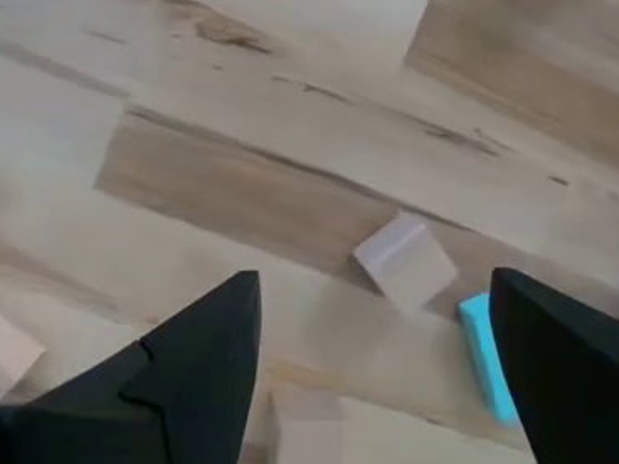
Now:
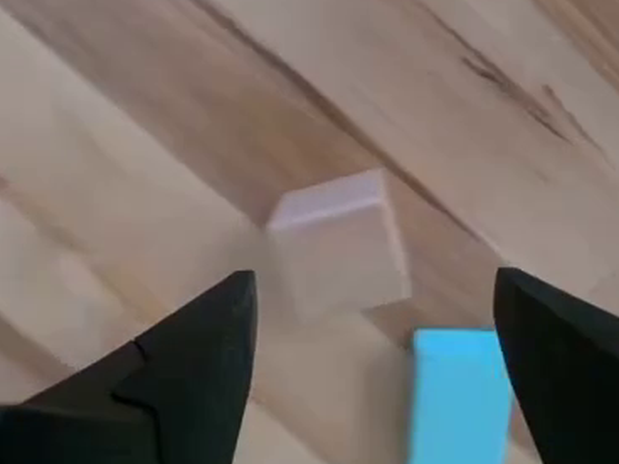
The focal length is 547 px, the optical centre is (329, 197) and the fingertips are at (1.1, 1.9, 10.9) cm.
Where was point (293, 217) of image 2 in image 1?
[375, 259]
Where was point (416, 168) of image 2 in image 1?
[423, 204]
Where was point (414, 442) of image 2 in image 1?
[489, 385]
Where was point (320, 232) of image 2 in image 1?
[398, 259]
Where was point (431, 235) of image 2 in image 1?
[452, 240]
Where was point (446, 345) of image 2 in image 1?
[483, 303]
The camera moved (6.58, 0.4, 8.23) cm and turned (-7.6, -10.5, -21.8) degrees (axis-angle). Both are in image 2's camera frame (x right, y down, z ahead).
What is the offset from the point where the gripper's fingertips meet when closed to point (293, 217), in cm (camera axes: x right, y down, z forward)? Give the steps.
Match in image 1: (375, 259)
Lens distortion: small
Without the rotation = (375, 259) rotated by (7.6, 10.5, 21.8) degrees = (462, 221)
Shift in x = 462 − 293 = 169 px
Pixels from centre = 462 − 329 = 133 px
Depth = (focal length × move right − pixels from centre × move ahead) ÷ shift = (547 × 6.58 − 133 × 8.23) ÷ 169 = (3599.26 − 1094.59) ÷ 169 = 2504.67 ÷ 169 = 14.8 cm
Right of the camera = (x − centre x) × depth ÷ focal length = (293 − 329) × 14.8 ÷ 547 = -1.0 cm
Down from the camera = (y − centre y) × depth ÷ focal length = (217 − 197) × 14.8 ÷ 547 = 0.5 cm
Offset = (right, down, depth) − fingertips = (-1.0, 0.5, 14.8) − (1.1, 1.9, 10.9) = (-2.1, -1.4, 3.9) cm
Is that point where the fingertips would close? no
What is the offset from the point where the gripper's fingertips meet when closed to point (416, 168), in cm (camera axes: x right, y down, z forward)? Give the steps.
Match in image 1: (423, 204)
Lens distortion: small
Without the rotation = (423, 204) rotated by (7.6, 10.5, 21.8) degrees = (533, 187)
Shift in x = 533 − 416 = 117 px
Pixels from centre = 533 − 329 = 204 px
Depth = (focal length × move right − pixels from centre × move ahead) ÷ shift = (547 × 6.58 − 204 × 8.23) ÷ 117 = (3599.26 − 1678.92) ÷ 117 = 1920.34 ÷ 117 = 16.4 cm
Right of the camera = (x − centre x) × depth ÷ focal length = (416 − 329) × 16.4 ÷ 547 = 2.6 cm
Down from the camera = (y − centre y) × depth ÷ focal length = (168 − 197) × 16.4 ÷ 547 = -0.9 cm
Offset = (right, down, depth) − fingertips = (2.6, -0.9, 16.4) − (1.1, 1.9, 10.9) = (1.5, -2.8, 5.5) cm
Is that point where the fingertips would close? no
